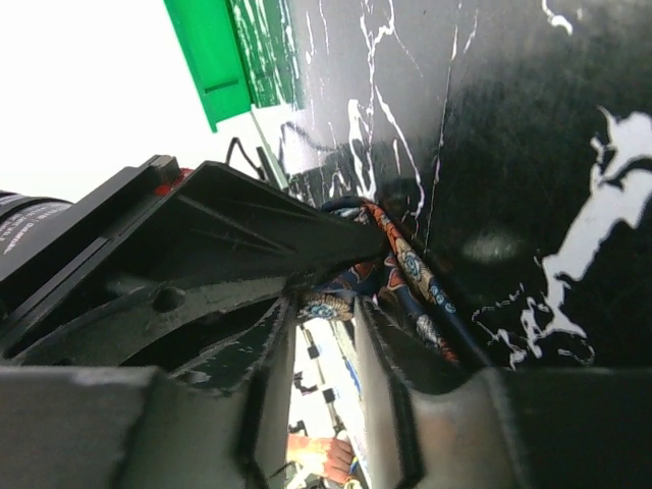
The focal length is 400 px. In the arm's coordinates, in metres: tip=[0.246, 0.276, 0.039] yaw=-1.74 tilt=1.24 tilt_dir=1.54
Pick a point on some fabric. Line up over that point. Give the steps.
Fabric: pixel (397, 279)
Going straight down, the gripper lands at: (325, 300)
Offset right in the picture ≈ 0.005 m
Offset up in the picture ≈ 0.010 m
Picture right, in the arm's axes = (cos(yaw), sin(yaw)) = (cos(-1.74), sin(-1.74)) = (-0.168, -0.986)
Picture up, in the arm's axes = (-sin(yaw), cos(yaw)) = (0.986, -0.168)
Move = offset right * picture right + offset up * picture up = 0.005 * (-0.168, -0.986) + 0.010 * (0.986, -0.168) = (0.009, -0.007) m
Goal = tip + move = (0.246, 0.276) + (0.009, -0.007) = (0.255, 0.269) m
Length of the move = sqrt(0.009^2 + (-0.007)^2) = 0.011 m
Lined up before the move (within 0.02 m)? 0.011 < 0.02, so yes
